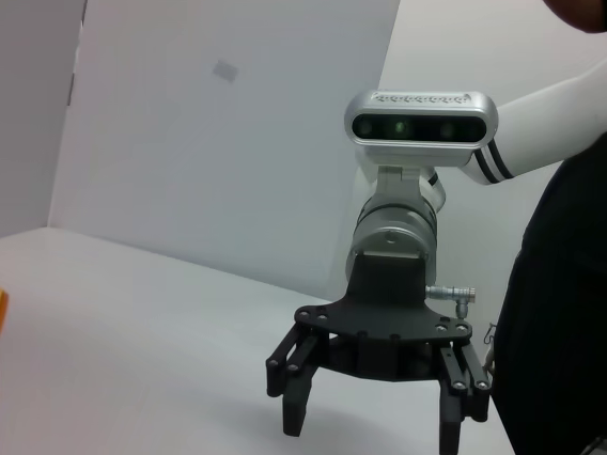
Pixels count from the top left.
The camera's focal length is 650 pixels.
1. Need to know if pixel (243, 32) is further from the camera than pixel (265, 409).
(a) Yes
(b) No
a
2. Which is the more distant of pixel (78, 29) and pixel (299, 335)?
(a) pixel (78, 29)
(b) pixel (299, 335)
a
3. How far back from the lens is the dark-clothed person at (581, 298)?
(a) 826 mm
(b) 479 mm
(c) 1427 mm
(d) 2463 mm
a
